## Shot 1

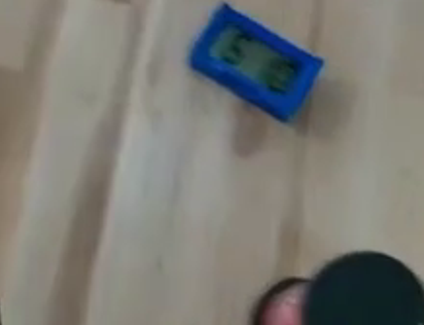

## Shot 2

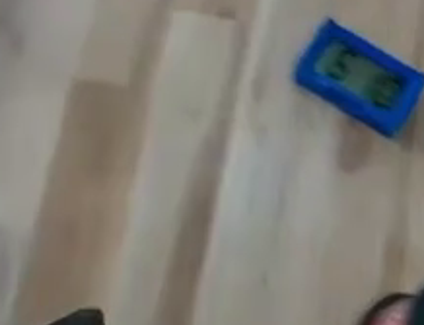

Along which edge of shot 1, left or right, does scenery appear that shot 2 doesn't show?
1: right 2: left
1

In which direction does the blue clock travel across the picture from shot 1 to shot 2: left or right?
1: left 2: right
2

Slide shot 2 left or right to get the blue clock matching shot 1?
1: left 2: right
1

